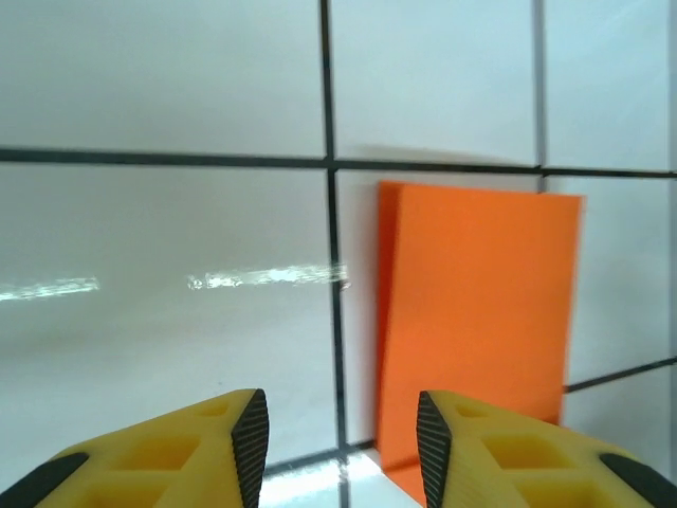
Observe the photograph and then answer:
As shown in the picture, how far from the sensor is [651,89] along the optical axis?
0.688 ft

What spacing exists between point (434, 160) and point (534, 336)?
87 millimetres

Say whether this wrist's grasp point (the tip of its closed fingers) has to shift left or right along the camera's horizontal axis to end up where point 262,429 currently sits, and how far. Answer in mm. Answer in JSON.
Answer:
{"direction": "left", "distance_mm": 17}

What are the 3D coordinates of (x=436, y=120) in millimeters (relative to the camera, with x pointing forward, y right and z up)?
(158, 38, 51)

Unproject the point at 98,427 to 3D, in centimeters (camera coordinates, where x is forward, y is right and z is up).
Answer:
(11.6, -6.6, -4.8)

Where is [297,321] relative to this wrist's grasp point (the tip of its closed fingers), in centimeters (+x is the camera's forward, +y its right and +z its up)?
(4.4, -1.4, 1.3)

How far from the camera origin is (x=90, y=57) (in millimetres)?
112

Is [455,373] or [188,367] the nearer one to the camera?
[188,367]

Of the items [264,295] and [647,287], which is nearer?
[264,295]

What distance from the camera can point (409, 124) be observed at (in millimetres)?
153

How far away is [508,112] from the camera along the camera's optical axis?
172 mm

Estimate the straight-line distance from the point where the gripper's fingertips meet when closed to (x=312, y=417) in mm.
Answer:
53

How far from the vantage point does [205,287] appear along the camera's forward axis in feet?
0.41

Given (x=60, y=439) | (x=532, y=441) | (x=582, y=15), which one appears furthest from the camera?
(x=582, y=15)

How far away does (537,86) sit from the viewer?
17.8 centimetres

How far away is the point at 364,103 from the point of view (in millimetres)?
145

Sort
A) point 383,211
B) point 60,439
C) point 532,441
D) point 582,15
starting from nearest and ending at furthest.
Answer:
1. point 532,441
2. point 60,439
3. point 383,211
4. point 582,15

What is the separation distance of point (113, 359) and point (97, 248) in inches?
1.23

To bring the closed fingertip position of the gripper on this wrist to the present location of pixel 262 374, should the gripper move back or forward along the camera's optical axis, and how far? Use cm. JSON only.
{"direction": "forward", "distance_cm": 4.0}

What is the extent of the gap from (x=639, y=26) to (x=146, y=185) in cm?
23.9

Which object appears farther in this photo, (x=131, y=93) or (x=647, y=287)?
(x=647, y=287)

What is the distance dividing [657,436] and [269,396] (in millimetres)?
219

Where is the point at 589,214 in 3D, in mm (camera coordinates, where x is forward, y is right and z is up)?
(195, 119, 20)

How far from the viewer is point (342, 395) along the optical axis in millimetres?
146

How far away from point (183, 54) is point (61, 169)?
4.7cm

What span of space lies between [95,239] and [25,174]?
0.02m

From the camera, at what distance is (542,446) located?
6.7 cm
